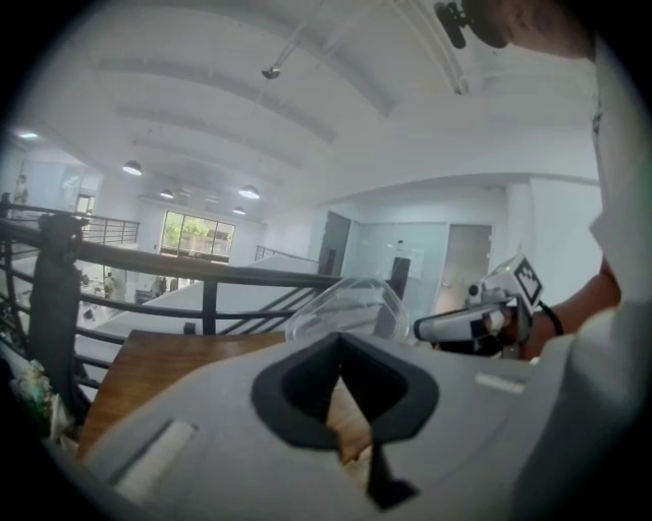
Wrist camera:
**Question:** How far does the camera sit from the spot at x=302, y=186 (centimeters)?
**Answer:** 393.1 cm

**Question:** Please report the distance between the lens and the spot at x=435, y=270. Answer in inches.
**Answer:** 123.5 in

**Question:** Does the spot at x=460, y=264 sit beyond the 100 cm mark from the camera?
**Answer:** Yes

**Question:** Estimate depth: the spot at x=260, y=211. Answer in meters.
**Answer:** 6.340 m

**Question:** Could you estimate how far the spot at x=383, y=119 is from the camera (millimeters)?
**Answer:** 2041 mm

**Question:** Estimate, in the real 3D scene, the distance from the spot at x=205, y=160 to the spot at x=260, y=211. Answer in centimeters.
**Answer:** 306.0 cm

